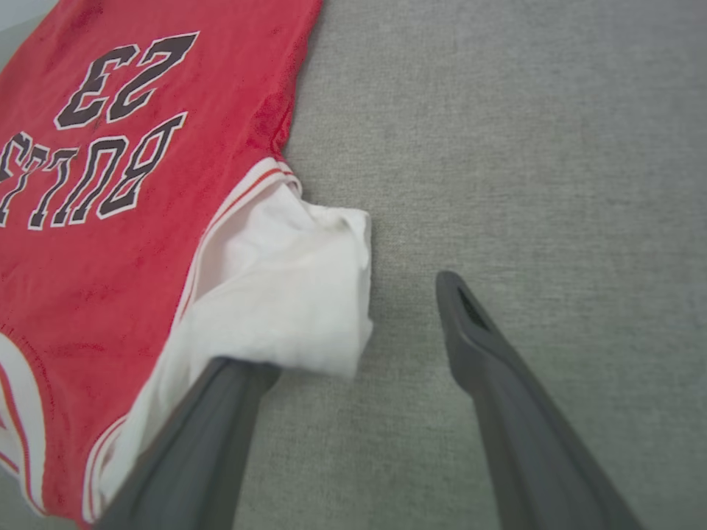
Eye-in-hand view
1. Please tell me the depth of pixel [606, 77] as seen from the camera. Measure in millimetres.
approximately 153 millimetres
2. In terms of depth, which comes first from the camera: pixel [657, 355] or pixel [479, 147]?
pixel [657, 355]
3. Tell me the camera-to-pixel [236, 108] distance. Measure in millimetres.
approximately 198 millimetres
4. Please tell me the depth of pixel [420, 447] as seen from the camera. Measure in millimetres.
approximately 125 millimetres
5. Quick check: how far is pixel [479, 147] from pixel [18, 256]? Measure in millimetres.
approximately 260 millimetres
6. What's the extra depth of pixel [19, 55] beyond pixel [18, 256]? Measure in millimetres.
approximately 113 millimetres
